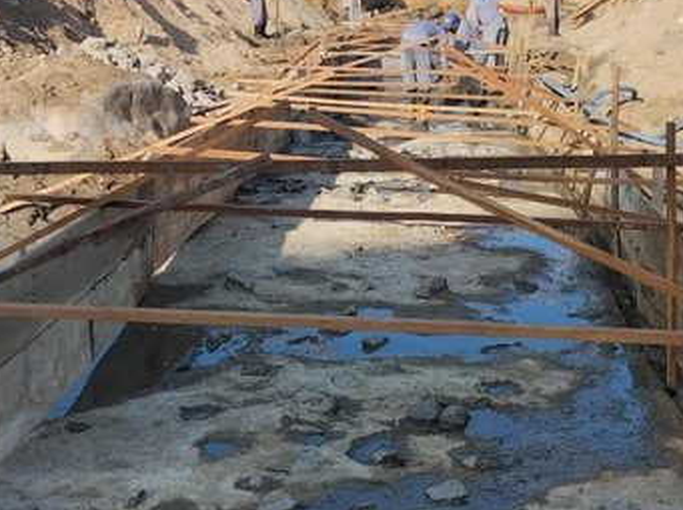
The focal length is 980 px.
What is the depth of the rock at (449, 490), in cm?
469.9
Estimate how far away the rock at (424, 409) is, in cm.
553.1
